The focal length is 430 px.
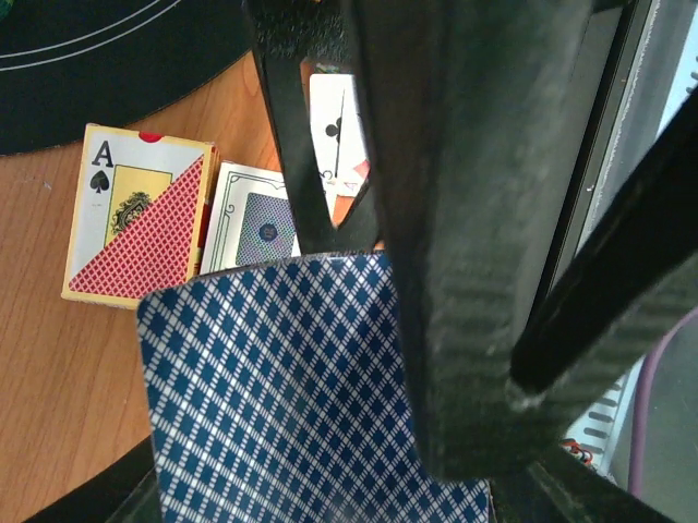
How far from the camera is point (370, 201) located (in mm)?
125

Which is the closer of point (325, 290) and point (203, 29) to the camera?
point (325, 290)

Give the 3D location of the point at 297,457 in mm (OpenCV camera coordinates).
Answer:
(-7, 29, 63)

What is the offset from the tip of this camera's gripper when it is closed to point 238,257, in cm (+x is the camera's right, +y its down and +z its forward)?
(-5.8, -3.8, 13.4)

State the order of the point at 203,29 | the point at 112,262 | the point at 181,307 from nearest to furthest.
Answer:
the point at 181,307 → the point at 112,262 → the point at 203,29

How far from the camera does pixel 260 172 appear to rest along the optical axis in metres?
0.231

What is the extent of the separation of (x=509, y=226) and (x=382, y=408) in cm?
4.2

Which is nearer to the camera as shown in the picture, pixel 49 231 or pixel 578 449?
pixel 49 231

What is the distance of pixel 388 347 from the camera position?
6.8cm

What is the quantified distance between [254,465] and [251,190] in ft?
0.613

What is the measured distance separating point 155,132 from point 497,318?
9.70 inches

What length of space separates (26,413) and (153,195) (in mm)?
140

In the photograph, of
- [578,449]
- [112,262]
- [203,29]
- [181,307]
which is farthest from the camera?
[578,449]

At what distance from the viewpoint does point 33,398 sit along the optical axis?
0.761 ft

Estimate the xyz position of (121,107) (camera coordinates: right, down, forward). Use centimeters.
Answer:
(-12.6, -8.8, 23.8)

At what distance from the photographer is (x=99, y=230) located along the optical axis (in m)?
0.219

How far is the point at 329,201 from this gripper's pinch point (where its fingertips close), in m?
0.168

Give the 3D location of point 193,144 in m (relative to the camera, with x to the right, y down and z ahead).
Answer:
(-0.080, -0.063, 0.225)

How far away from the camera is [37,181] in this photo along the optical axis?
0.233 meters

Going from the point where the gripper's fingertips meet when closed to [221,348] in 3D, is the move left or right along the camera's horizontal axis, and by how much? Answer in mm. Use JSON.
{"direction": "left", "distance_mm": 18}

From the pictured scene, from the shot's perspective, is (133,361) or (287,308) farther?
(133,361)

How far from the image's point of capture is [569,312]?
5.4cm

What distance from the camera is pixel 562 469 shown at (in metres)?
0.062

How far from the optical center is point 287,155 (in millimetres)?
115

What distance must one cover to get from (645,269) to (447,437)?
0.101ft

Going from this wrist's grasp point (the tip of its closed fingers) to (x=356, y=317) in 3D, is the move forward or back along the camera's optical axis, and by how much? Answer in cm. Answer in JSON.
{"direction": "back", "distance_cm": 3.0}
